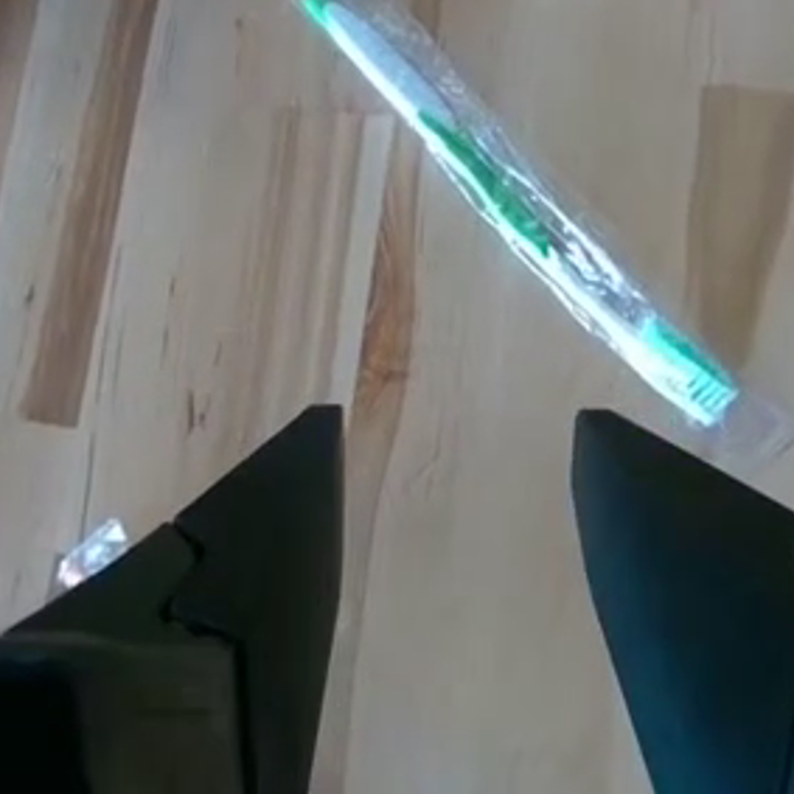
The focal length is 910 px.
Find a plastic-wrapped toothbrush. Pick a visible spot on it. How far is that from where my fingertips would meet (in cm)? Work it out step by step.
Where the fingertips would meet: pixel (452, 459), depth: about 11.0 cm
Plastic-wrapped toothbrush: pixel (371, 26), depth: about 29.4 cm
Ahead = object depth - fingertip depth = 29.4 - 11.0 = 18.4 cm
Right of the fingertips: about -0.9 cm
Down from the fingertips: about -10.7 cm
Distance = sqrt(ahead^2 + right^2 + down^2) = sqrt(18.4^2 + (-0.9)^2 + (-10.7)^2) = 21.3 cm
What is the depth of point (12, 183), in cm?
30.8
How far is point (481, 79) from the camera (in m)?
0.29
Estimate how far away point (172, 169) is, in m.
0.30
